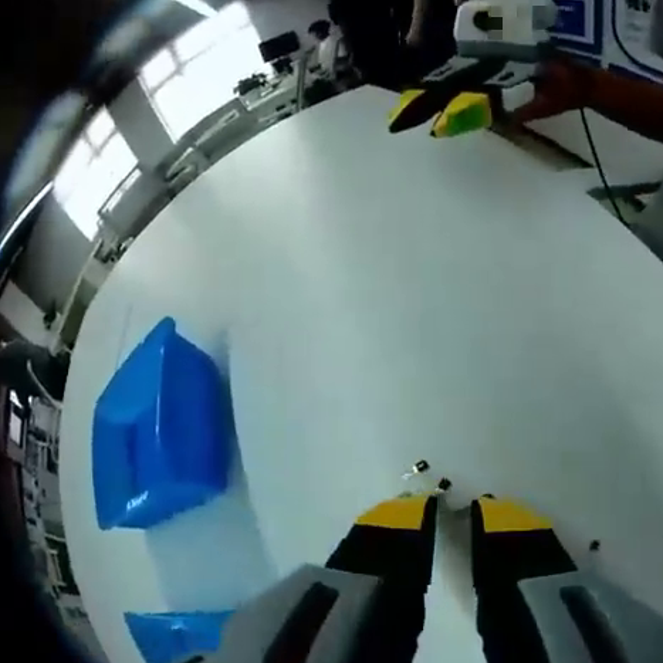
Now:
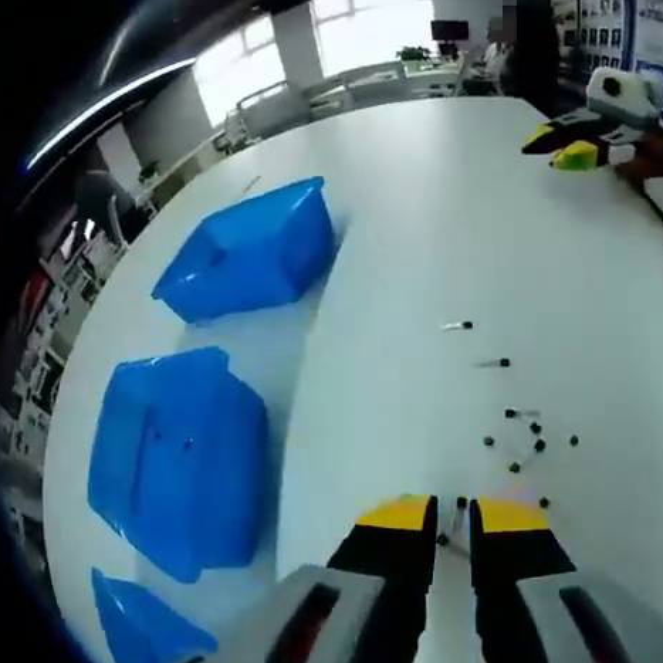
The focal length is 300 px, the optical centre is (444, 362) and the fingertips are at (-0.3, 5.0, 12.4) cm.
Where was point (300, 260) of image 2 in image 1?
[197, 426]
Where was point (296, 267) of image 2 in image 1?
[199, 439]
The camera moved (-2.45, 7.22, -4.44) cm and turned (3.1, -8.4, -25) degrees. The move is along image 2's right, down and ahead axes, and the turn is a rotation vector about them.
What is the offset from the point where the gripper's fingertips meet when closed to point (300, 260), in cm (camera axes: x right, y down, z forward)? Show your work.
In image 1: (197, 426)
Lens distortion: too large to triangulate
Estimated depth ≈ 19.7 cm
Right of the camera ≈ -10.9 cm
Down from the camera ≈ -7.7 cm
Offset = (right, down, depth) - fingertips = (-10.9, -7.7, 19.7) - (-0.3, 5.0, 12.4) = (-10.6, -12.7, 7.3) cm
Is that point where the fingertips would close? no
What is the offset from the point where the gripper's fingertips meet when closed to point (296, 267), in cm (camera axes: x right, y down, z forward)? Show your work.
In image 1: (199, 439)
Lens distortion: too large to triangulate
Estimated depth ≈ 19.2 cm
Right of the camera ≈ -10.9 cm
Down from the camera ≈ -7.0 cm
Offset = (right, down, depth) - fingertips = (-10.9, -7.0, 19.2) - (-0.3, 5.0, 12.4) = (-10.6, -12.0, 6.8) cm
Is that point where the fingertips would close? no
